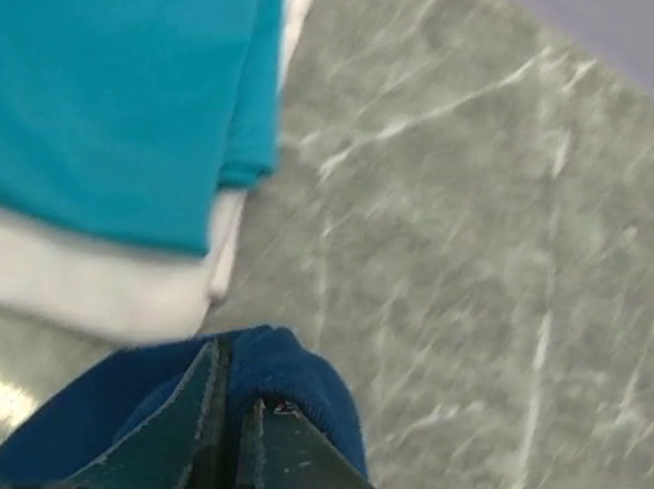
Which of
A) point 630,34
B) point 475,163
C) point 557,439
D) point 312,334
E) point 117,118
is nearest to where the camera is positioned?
point 117,118

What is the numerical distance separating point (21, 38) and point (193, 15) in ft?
0.238

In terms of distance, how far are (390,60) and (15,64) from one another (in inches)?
7.83

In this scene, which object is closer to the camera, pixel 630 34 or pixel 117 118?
pixel 117 118

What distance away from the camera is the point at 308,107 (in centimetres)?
36.3

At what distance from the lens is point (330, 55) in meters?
0.376

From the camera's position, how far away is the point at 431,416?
0.347m

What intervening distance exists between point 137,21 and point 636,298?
305 mm

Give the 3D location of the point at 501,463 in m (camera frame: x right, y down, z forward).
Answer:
(0.084, 0.106, 0.356)

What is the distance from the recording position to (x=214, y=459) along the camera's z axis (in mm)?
87

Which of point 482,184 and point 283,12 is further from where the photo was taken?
point 482,184

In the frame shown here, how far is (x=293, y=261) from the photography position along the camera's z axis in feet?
1.108

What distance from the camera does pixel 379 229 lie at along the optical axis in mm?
362

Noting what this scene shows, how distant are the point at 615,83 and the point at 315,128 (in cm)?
20.9

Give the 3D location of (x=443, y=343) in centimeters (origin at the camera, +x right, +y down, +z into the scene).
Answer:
(5.6, 4.8, 36.0)

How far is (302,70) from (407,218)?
3.54 inches

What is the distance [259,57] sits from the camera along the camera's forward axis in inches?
12.69

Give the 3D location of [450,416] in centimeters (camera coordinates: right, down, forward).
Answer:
(5.9, 8.2, 35.1)

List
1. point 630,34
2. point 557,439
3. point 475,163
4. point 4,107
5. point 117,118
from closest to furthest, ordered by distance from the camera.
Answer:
point 4,107, point 117,118, point 557,439, point 475,163, point 630,34

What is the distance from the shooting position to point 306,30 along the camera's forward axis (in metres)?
0.374

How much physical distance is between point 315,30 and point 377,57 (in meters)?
0.036

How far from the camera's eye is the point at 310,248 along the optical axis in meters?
0.343

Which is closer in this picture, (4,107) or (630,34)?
(4,107)
